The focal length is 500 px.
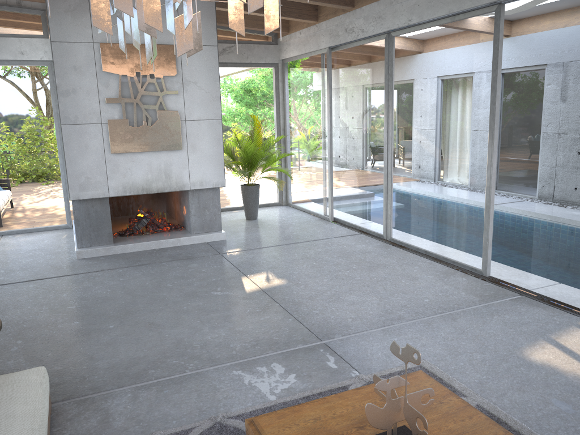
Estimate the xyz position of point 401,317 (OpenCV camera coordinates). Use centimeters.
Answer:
(97, 87, 438)

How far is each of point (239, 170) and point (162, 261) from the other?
2.45 m

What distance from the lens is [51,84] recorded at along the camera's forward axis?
25.9ft

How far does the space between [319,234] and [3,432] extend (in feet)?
17.7

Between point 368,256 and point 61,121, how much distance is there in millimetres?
4119

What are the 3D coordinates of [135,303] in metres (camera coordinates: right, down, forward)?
(-1.51, 0.84, 4.90)

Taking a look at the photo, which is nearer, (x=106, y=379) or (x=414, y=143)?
(x=106, y=379)

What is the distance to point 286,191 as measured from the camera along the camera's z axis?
9.83m

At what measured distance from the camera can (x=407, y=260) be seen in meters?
6.00

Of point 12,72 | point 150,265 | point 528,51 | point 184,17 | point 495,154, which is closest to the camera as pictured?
point 184,17

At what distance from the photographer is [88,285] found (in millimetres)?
5470

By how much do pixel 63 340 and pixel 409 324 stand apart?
2.87 m

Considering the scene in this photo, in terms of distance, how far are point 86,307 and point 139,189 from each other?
221cm

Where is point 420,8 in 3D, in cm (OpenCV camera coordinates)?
(146, -234, 562)

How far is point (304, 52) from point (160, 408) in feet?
21.7

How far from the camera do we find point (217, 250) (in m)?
6.71

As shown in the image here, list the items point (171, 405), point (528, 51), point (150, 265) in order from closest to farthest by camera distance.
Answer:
point (171, 405), point (150, 265), point (528, 51)

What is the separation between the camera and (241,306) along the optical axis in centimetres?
473

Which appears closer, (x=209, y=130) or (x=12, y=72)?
(x=209, y=130)

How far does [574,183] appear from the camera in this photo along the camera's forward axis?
8.81 m

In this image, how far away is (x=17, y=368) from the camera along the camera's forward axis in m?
3.68

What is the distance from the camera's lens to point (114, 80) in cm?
630

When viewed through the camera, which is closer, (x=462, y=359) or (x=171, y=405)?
(x=171, y=405)
